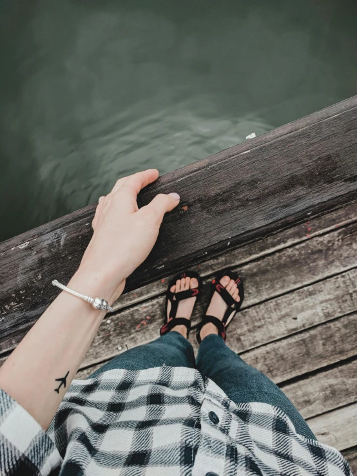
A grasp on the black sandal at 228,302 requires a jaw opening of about 82 mm.
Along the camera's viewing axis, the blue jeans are 752 mm out.
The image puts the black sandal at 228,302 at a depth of 953 mm.
